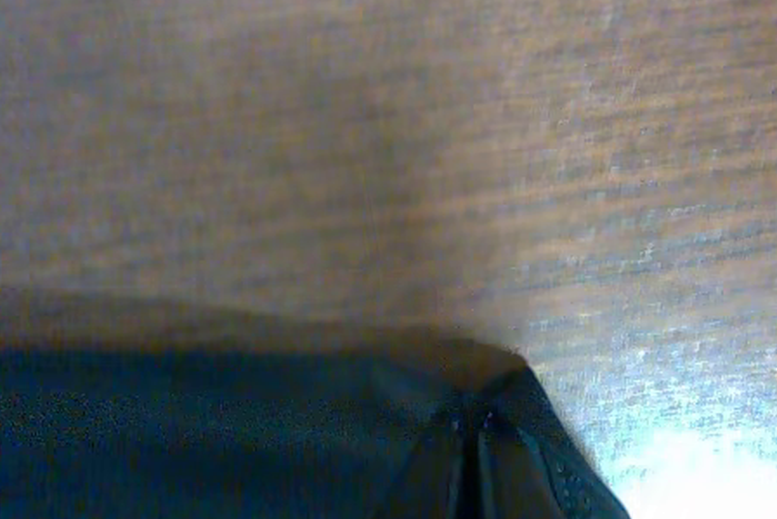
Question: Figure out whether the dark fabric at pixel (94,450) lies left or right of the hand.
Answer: left

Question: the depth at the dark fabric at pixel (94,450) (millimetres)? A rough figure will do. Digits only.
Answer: 99

